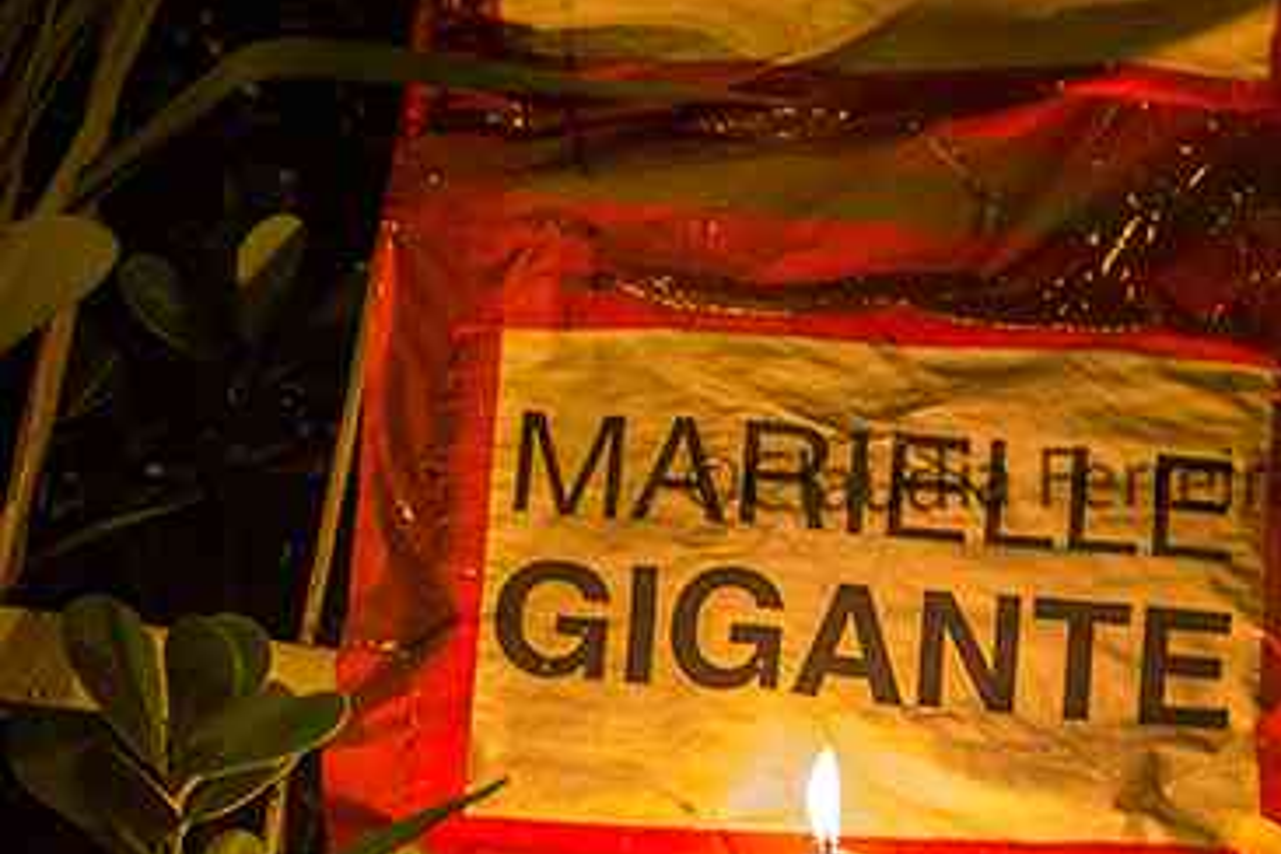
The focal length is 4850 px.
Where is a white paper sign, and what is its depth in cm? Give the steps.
Position in the image: (873, 582)
Opposite edges: (488, 575), (1258, 596)
Size in pixels = √((1258 - 488)² + (596 - 575)²) = 770 px
Real size ≈ 29.0 cm
Depth = focal length × real size / size in pixels = 4850 × 29.0 / 770 = 182.7 cm
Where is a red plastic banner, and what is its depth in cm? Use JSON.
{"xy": [880, 197], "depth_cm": 183.7}
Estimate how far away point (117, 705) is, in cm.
157.7
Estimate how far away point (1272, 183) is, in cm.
184.4
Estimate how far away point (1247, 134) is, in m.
1.843
